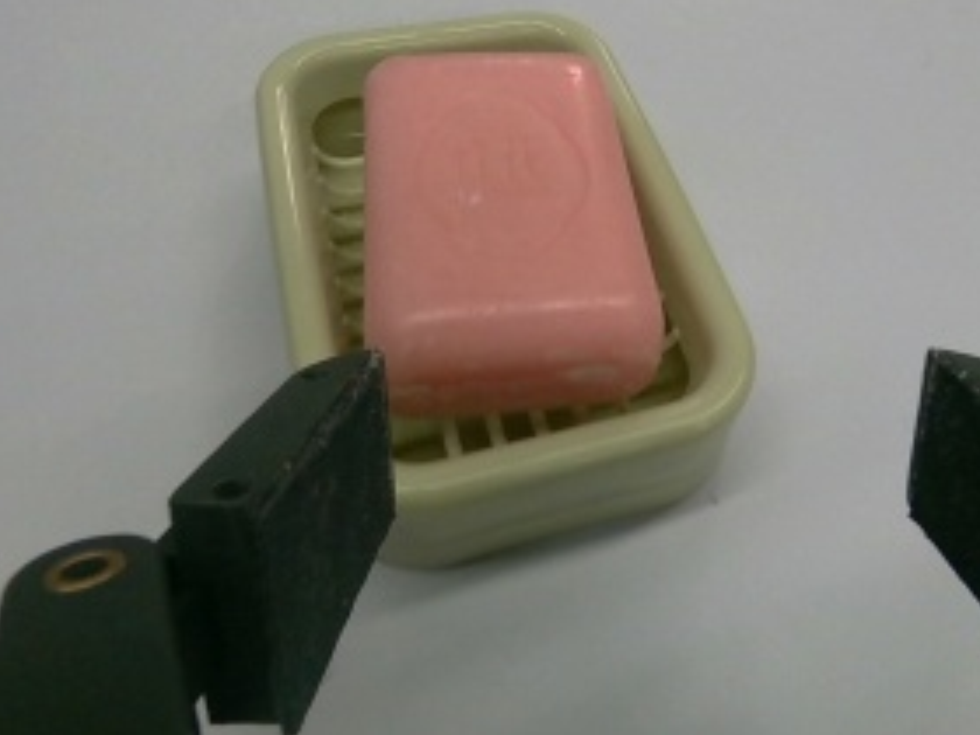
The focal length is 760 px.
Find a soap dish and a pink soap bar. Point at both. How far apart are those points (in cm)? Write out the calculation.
Soap dish: at (530, 474), depth ≈ 12.8 cm
Pink soap bar: at (512, 292), depth ≈ 13.8 cm
Offset in the image plane ≈ 3.2 cm
Depth offset = 13.8 − 12.8 = 1.0 cm
Total distance = √(offset in the image plane² + depth offset²) = √(3.2² + 1.0²) = 3.4 cm
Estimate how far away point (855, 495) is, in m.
0.17
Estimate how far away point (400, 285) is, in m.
0.14
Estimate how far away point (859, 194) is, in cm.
21.4
